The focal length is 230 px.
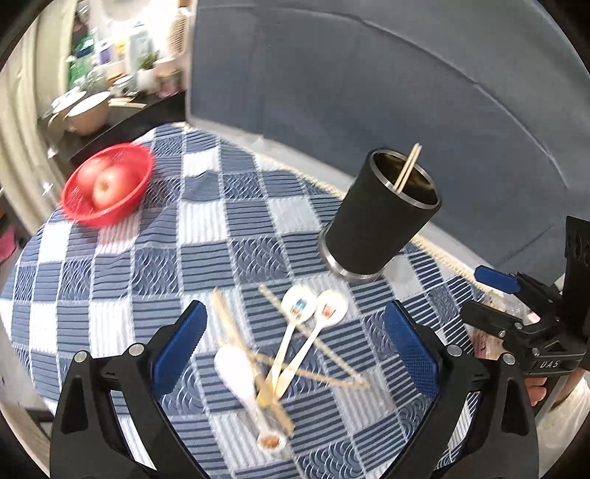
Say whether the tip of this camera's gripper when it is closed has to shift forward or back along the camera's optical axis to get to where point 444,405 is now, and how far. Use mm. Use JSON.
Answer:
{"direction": "back", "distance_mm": 90}

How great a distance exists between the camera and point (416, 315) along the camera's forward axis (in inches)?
12.19

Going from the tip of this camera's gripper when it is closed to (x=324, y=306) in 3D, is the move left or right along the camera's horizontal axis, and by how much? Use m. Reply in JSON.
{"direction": "right", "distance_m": 0.040}

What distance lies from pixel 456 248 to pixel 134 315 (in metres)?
0.620

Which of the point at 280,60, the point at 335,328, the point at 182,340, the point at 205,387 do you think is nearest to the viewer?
the point at 182,340

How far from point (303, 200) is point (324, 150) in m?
0.135

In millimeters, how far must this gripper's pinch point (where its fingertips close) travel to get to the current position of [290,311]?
148

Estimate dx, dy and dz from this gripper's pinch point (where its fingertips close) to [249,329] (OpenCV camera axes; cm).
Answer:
(-5.2, 7.1, 11.9)

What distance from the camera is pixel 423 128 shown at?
1.031 feet

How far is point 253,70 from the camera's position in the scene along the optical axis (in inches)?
14.17

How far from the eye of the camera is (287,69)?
338 mm

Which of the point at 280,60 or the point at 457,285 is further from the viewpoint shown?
the point at 457,285

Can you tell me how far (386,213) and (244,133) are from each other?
406 millimetres

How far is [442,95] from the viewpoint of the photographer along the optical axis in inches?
10.01

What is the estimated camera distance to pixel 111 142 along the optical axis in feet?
1.089

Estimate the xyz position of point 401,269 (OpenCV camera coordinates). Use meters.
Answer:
(0.183, 0.051, 0.356)

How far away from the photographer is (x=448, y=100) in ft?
0.834

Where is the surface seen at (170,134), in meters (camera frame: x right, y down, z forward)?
(-0.277, -0.237, 0.418)

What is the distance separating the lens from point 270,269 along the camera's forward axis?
0.991ft

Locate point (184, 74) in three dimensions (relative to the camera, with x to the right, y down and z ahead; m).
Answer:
(-0.273, -0.412, 0.408)

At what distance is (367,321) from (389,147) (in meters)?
0.307

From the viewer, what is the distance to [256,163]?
42.2 centimetres

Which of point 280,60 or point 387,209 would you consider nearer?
point 387,209

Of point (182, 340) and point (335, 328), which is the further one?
point (335, 328)

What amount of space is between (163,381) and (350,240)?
0.832ft

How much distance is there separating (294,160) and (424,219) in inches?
12.65

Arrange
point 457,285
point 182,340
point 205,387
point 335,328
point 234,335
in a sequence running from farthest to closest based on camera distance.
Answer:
point 457,285 → point 335,328 → point 234,335 → point 205,387 → point 182,340
